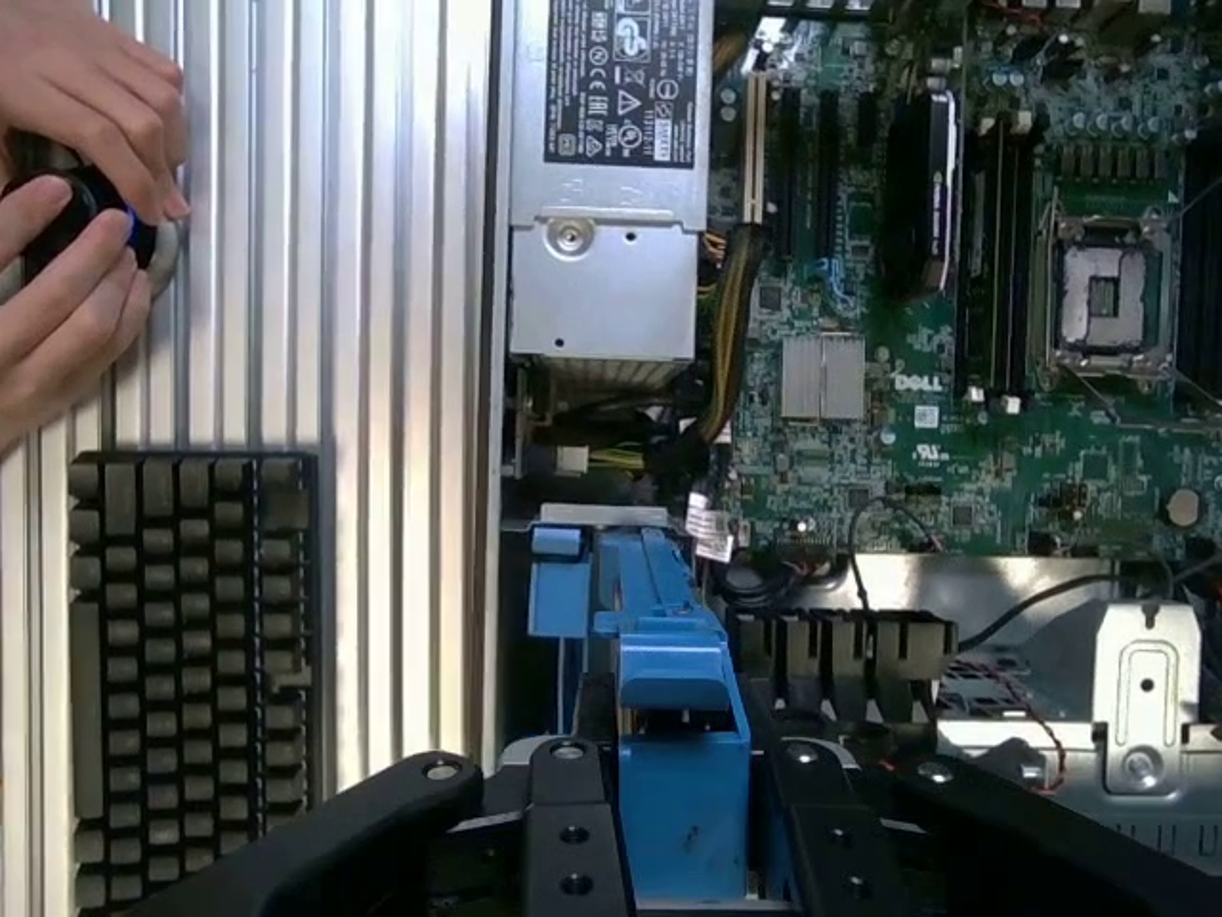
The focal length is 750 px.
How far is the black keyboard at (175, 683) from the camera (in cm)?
37.8
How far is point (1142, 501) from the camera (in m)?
0.41
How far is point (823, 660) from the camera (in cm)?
33.6
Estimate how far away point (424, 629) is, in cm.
42.8
